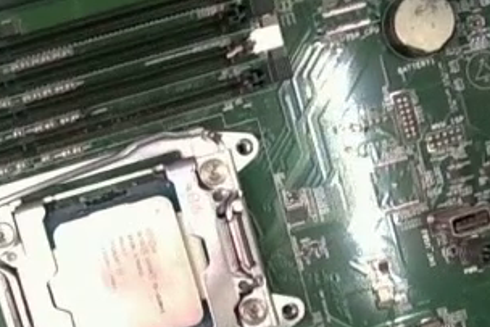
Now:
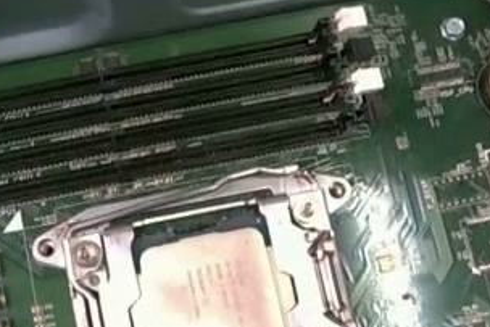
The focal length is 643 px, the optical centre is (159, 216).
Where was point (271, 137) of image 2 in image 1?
[176, 98]
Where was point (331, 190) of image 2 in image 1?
[238, 148]
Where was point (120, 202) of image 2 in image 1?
[29, 177]
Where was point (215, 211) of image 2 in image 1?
[123, 181]
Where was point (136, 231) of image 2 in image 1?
[47, 206]
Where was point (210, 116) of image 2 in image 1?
[112, 82]
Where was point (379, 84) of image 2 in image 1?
[278, 42]
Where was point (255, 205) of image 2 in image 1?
[163, 171]
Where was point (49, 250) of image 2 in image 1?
out of view
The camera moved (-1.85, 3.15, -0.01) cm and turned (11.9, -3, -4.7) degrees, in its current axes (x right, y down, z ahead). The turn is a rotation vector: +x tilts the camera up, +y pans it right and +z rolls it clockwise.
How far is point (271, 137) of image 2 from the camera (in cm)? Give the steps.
Match in image 1: (176, 98)
Lens distortion: small
Corrected for the turn = (176, 98) rotated by (-11.9, 3, 4.7) degrees = (213, 236)
Disparity in y = 236 - 137 = 99 px
Pixels from centre = 236 - 216 = 20 px
Depth = (focal length * move down - pixels from centre * move ahead) / disparity = (643 * 3.15 - 20 * (-0.01)) / 99 = (2025.45 - (-0.2)) / 99 = 2025.65 / 99 = 20.5 cm
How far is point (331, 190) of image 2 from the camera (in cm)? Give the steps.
Match in image 1: (238, 148)
Lens distortion: small
Corrected for the turn = (238, 148) rotated by (-11.9, 3, 4.7) degrees = (272, 290)
Disparity in y = 290 - 190 = 100 px
Pixels from centre = 290 - 216 = 74 px
Depth = (focal length * move down - pixels from centre * move ahead) / disparity = (643 * 3.15 - 74 * (-0.01)) / 100 = (2025.45 - (-0.74)) / 100 = 2026.19 / 100 = 20.3 cm
